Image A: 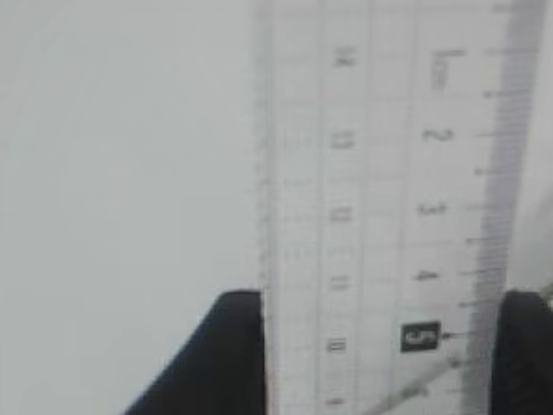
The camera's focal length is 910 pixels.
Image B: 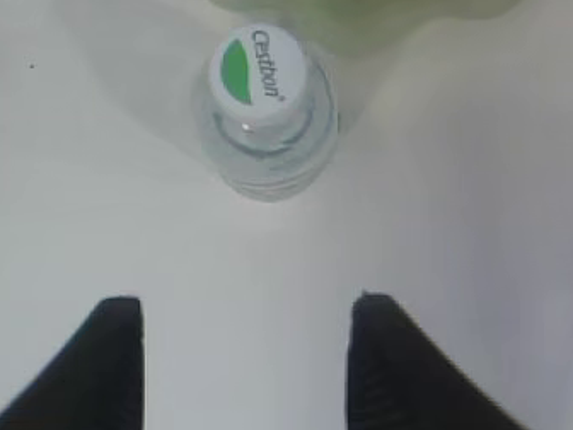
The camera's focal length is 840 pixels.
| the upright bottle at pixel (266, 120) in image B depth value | 10.3 in |
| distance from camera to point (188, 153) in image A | 18.2 in |
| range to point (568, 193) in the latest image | 17.1 in |
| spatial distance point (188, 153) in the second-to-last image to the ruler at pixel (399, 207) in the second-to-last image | 14.0 in |
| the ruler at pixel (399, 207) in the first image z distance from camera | 4.4 in |
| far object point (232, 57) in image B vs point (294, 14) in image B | point (294, 14) in image B |
